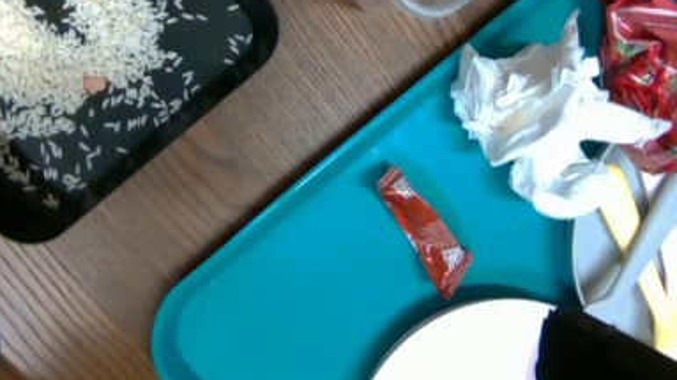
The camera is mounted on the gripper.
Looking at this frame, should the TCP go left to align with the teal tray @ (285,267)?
no
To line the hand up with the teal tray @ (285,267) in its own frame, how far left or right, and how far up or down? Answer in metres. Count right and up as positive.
0.011, -0.163
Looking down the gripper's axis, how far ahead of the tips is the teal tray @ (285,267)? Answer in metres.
0.209
